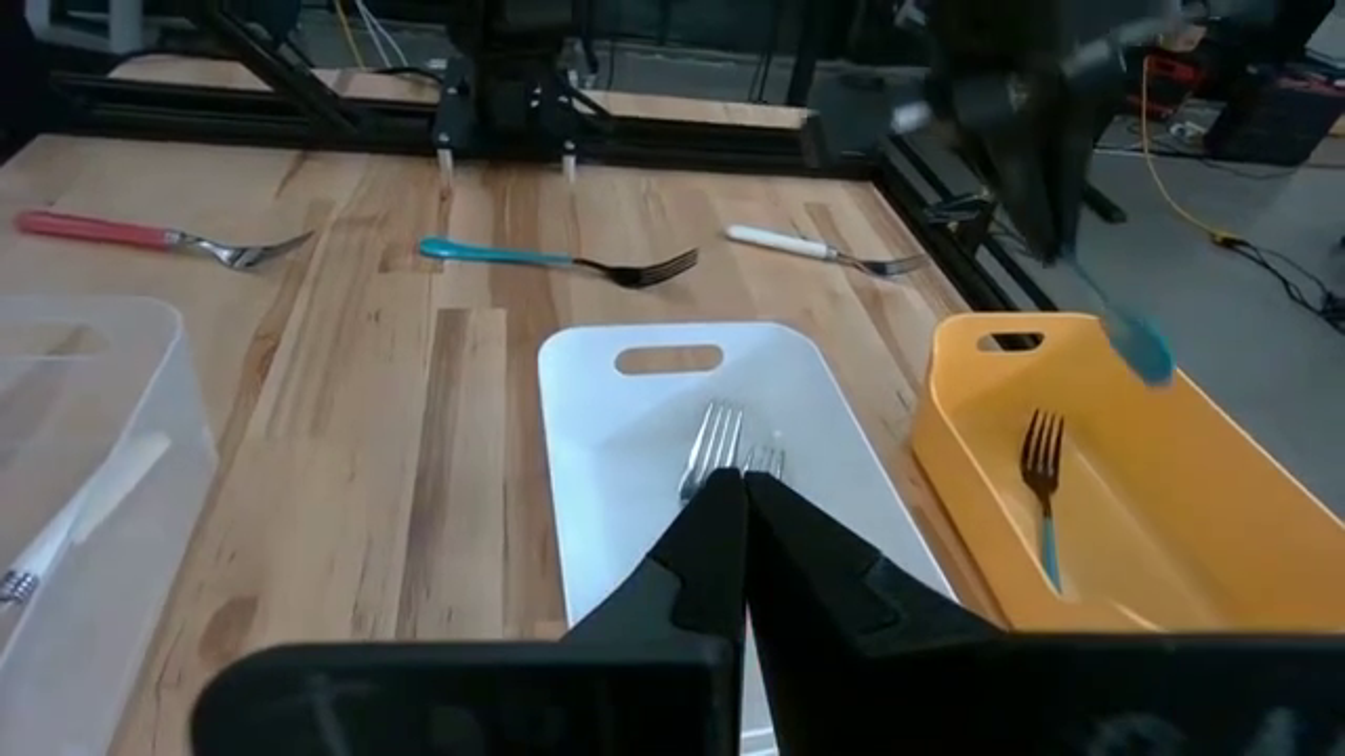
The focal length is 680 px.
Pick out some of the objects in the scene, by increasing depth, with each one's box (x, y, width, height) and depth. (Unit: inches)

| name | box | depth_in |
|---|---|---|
| clear plastic container | [0, 296, 216, 460] | 13.2 |
| white cutting board | [538, 323, 416, 431] | 14.7 |
| yellow plastic bin | [912, 313, 433, 319] | 14.9 |
| silver fork | [15, 210, 298, 59] | 17.5 |

